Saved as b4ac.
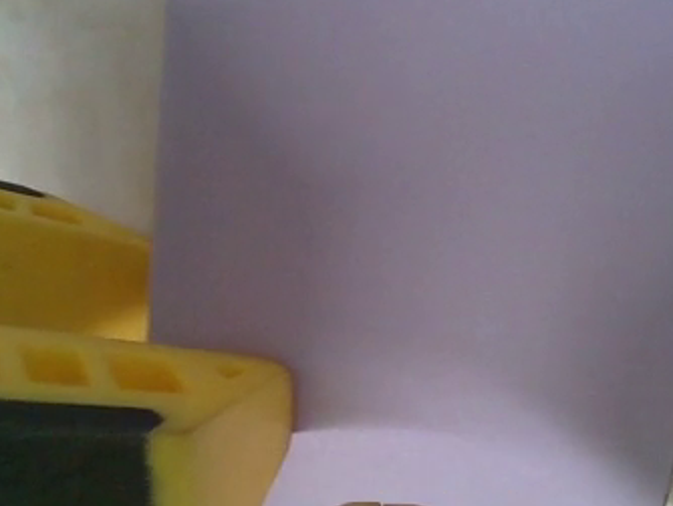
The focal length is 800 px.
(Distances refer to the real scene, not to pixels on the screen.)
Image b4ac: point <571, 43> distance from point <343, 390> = 66 mm
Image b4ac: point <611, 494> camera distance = 103 mm
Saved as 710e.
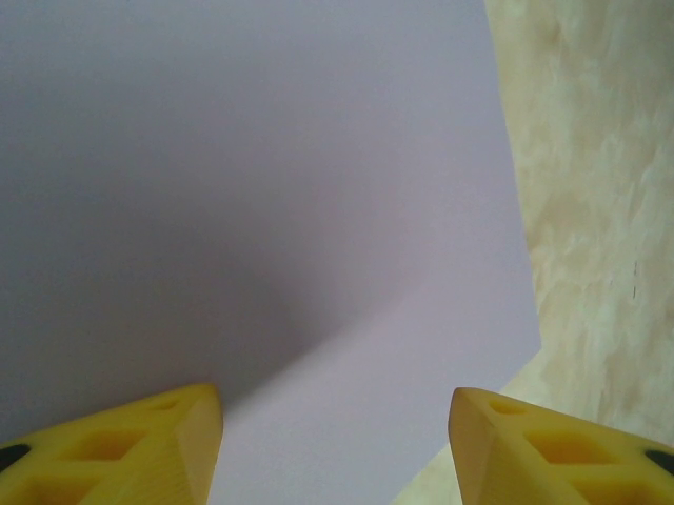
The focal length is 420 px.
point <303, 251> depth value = 105 mm
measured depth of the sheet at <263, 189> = 97 mm
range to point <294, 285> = 104 mm
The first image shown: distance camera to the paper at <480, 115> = 109 mm
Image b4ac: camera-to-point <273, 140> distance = 139 mm
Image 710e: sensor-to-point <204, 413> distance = 84 mm
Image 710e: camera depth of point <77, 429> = 70 mm
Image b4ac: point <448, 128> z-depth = 114 mm
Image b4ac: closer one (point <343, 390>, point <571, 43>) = point <571, 43>
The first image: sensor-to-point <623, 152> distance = 96 mm
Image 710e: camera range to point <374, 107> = 115 mm
